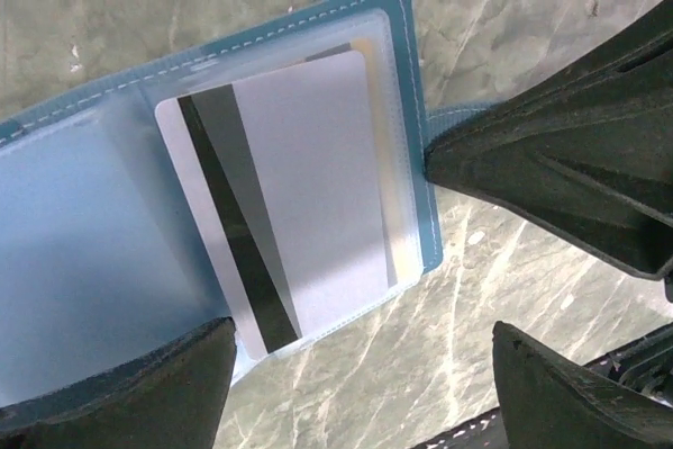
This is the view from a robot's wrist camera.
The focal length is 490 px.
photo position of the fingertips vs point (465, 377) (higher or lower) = higher
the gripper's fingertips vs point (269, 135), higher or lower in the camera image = lower
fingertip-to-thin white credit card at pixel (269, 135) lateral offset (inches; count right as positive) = -0.9
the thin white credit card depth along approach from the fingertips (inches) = 1.1
